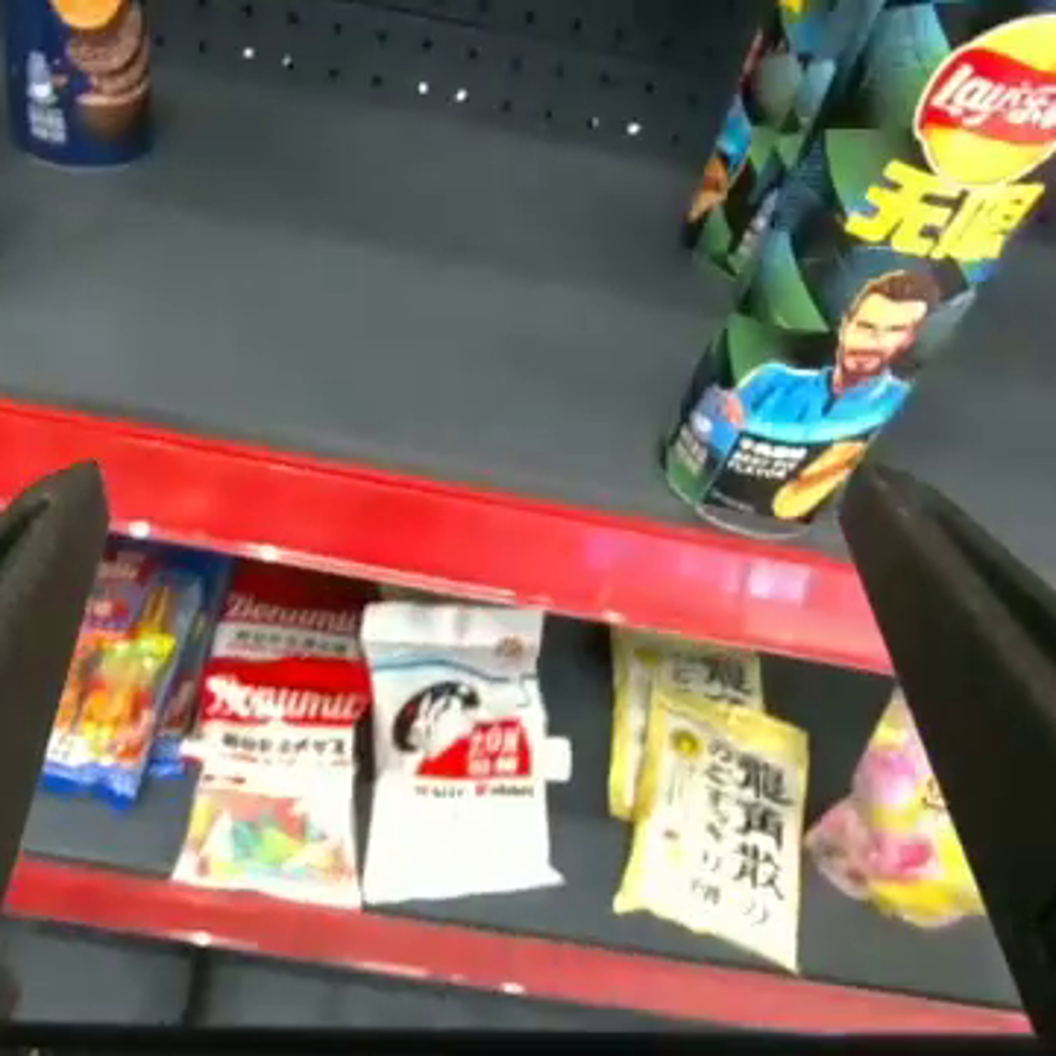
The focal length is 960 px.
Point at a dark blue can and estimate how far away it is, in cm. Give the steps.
Position in the image: (77, 42)
Endpoints: (6, 85), (147, 80)
Span in the image = √((147 − 6)² + (85 − 80)²) = 141 px
Actual span ≈ 6.1 cm
Depth = focal length × actual span / span in the image = 960 × 6.1 / 141 = 41.5 cm
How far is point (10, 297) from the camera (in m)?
0.377
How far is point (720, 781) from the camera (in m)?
0.736
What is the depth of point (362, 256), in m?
0.437
